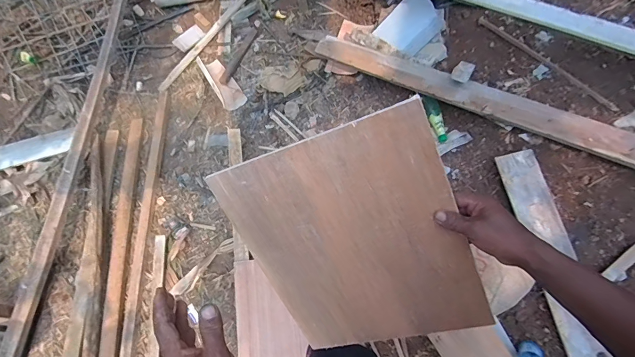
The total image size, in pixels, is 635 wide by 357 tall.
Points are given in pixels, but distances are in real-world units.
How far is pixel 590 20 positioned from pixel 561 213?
603mm

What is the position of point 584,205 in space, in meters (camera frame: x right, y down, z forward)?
(0.831, 0.083, 1.169)

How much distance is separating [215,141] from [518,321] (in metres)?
1.353

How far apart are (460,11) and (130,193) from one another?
160.6 cm

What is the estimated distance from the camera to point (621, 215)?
112.7 cm

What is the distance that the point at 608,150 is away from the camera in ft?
3.611

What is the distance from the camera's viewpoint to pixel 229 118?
167.2cm

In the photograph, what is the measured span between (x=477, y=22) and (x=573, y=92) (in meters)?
0.475

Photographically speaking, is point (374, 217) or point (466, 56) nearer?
point (374, 217)

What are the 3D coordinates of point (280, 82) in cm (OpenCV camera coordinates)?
(-17.2, -44.6, 166.9)

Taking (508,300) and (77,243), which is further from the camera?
(77,243)

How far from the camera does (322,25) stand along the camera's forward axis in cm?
177.5

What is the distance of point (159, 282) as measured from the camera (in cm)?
135.2

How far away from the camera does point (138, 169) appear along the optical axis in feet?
5.230

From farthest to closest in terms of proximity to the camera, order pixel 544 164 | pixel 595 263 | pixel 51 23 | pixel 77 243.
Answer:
pixel 51 23
pixel 77 243
pixel 544 164
pixel 595 263

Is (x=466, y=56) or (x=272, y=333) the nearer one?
(x=272, y=333)

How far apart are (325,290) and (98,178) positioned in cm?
131.7

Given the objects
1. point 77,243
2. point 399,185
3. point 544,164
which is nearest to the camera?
point 399,185

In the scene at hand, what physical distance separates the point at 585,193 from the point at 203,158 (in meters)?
1.436

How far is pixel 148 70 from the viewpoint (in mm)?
1801

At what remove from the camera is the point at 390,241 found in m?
0.567

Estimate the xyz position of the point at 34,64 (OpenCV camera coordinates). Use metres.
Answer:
(-1.426, -0.575, 1.754)

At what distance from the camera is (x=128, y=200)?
1528mm
